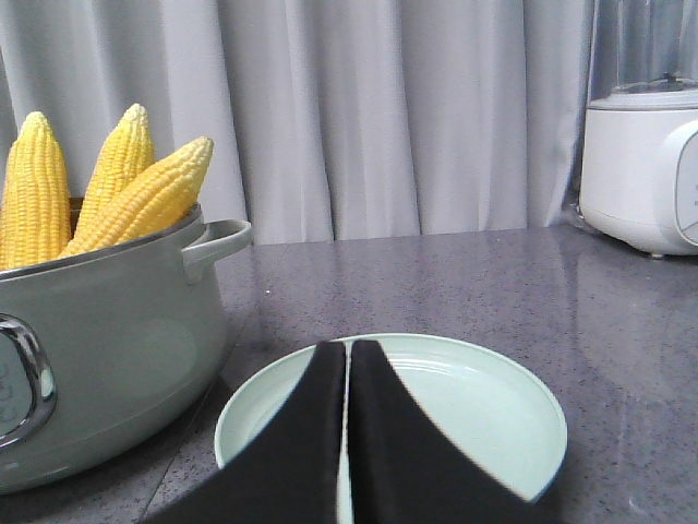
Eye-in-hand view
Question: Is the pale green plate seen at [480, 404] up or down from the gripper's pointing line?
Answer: down

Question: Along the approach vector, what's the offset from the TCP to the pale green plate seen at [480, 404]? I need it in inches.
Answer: 7.2 in

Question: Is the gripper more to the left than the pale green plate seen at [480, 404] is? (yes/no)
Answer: yes

